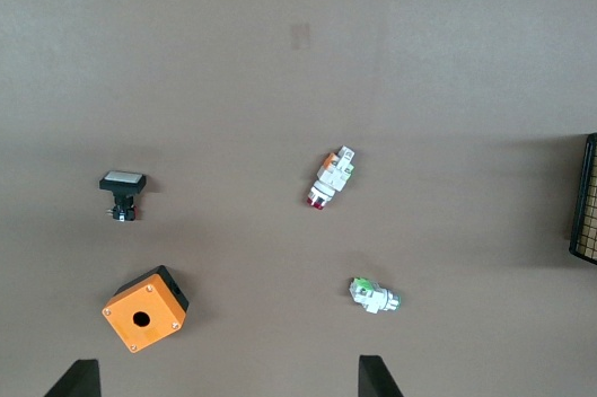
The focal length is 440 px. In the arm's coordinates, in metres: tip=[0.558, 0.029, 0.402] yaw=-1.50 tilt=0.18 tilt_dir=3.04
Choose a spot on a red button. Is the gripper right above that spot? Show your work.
Red button: pixel (331, 176)
Going straight down, the gripper lands at: (260, 167)
Error right in the image ≈ 0.086 m
Error up in the image ≈ -0.007 m
Image right, in the arm's axes = (cos(yaw), sin(yaw)) = (cos(-1.50), sin(-1.50)) = (0.071, -0.997)
Image up, in the arm's axes = (-sin(yaw), cos(yaw)) = (0.997, 0.071)
Move = error right · image right + error up · image up = 0.086 · (0.071, -0.997) + (-0.007) · (0.997, 0.071) = (-0.001, -0.086) m
Goal = tip + move = (0.558, 0.029) + (-0.001, -0.086) = (0.557, -0.057) m
Length of the move = √((-0.001)² + (-0.086)²) = 0.086 m
Lined up (within 0.02 m)? 0.086 ≥ 0.02, so no
